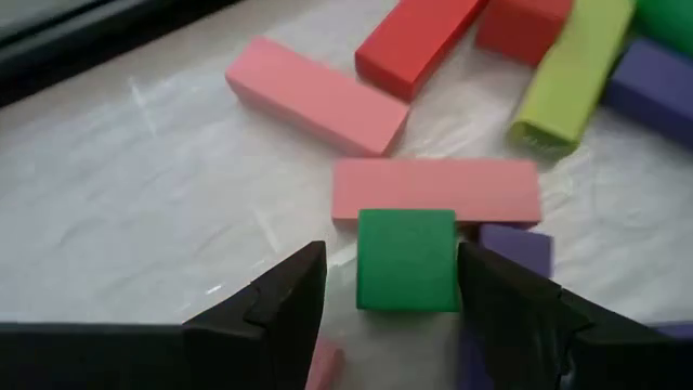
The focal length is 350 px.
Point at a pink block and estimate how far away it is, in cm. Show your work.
Location: (435, 192)
Opposite edges: (331, 192), (538, 192)
Size in the image = 538 - 331 = 207 px
Physical size ≈ 7.0 cm
Depth = focal length · physical size / size in the image = 350 · 7.0 / 207 = 11.8 cm
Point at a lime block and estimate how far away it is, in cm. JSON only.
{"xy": [571, 74], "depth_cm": 13.1}
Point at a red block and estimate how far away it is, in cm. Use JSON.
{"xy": [417, 44], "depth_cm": 13.8}
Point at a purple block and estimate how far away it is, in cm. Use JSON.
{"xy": [519, 249], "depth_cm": 11.1}
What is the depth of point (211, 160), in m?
0.145
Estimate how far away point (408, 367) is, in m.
0.118
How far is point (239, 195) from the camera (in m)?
0.140
